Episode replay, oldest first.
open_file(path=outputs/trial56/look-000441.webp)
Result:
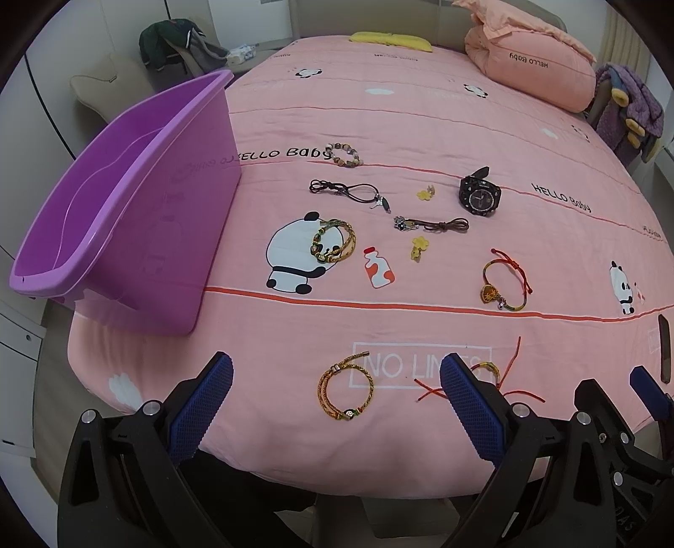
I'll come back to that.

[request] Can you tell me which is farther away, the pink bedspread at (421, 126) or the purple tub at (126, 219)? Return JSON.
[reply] {"answer": "pink bedspread"}
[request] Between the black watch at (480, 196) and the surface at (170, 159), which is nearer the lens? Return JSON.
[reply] {"answer": "surface at (170, 159)"}
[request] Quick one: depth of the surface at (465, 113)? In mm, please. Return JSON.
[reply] {"answer_mm": 509}
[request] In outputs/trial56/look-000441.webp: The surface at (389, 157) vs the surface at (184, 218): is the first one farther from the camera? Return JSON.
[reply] {"answer": true}
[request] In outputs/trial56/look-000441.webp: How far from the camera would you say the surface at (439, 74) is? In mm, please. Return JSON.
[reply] {"answer_mm": 685}
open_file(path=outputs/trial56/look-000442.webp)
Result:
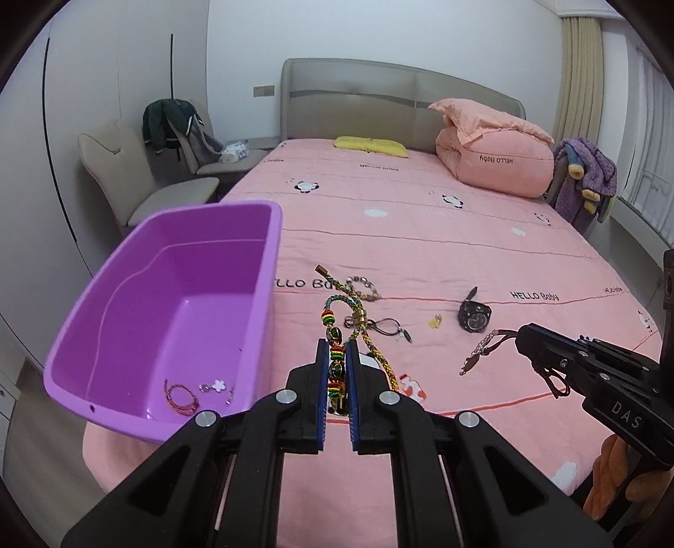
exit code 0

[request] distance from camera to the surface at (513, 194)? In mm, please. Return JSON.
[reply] {"answer_mm": 1176}
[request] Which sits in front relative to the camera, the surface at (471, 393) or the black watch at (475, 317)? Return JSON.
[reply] {"answer": "surface at (471, 393)"}
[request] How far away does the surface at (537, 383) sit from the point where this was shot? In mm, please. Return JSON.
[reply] {"answer_mm": 336}
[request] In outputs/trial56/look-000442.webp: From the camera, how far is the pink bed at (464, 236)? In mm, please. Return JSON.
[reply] {"answer_mm": 721}
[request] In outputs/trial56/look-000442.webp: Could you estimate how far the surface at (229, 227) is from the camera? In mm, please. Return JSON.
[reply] {"answer_mm": 394}
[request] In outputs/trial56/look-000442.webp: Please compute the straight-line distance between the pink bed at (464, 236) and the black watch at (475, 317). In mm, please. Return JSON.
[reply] {"answer_mm": 378}
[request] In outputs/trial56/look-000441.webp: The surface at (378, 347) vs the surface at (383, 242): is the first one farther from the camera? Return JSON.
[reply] {"answer": false}
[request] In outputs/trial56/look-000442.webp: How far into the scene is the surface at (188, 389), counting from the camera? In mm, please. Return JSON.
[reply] {"answer_mm": 316}
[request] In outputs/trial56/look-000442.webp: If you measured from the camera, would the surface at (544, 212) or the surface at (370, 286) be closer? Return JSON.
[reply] {"answer": "surface at (370, 286)"}
